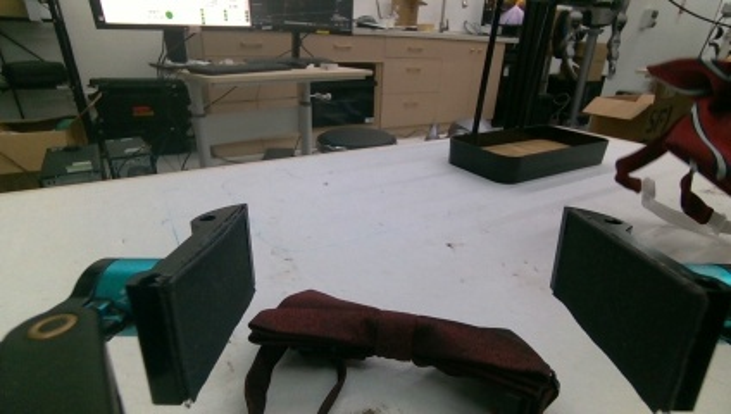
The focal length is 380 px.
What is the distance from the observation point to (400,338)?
6.11 inches

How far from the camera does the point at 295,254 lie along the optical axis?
256mm

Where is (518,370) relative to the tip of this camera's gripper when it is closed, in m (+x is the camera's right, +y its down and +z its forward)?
(0.044, 0.050, 0.018)

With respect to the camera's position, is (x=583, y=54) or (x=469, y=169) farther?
(x=583, y=54)

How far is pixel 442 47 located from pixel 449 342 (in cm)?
321.3

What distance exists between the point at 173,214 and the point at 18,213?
0.122m

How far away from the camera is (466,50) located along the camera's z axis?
10.286 ft

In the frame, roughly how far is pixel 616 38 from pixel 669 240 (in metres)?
3.610

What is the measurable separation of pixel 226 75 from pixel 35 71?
164.6 cm

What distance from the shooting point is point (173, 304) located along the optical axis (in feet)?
0.205

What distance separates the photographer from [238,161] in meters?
2.467

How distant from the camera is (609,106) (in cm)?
200.2

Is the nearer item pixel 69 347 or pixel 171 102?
pixel 69 347

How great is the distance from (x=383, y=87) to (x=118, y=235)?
2824 millimetres

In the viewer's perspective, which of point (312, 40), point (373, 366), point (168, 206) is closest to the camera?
point (373, 366)

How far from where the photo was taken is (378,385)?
160mm

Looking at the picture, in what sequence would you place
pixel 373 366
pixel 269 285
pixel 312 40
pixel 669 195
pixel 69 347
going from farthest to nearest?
pixel 312 40
pixel 669 195
pixel 269 285
pixel 373 366
pixel 69 347

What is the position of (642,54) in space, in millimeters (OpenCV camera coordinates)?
(2447, -1353, 3286)

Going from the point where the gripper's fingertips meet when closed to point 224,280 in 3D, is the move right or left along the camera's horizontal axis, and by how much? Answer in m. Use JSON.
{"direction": "left", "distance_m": 0.040}

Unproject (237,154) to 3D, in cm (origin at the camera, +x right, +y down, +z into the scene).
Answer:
(-87.5, -35.9, 254.3)

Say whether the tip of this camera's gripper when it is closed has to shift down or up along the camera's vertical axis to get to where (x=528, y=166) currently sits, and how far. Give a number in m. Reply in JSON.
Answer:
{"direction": "up", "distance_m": 0.051}

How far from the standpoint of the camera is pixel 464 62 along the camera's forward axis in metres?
3.177

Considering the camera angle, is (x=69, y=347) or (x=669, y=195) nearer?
(x=69, y=347)

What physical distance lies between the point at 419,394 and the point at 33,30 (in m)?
3.130

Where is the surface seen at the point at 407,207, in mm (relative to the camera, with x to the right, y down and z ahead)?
(37, 1, 332)

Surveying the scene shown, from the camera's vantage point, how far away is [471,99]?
11.063 ft

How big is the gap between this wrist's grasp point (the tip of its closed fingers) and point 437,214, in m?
0.214
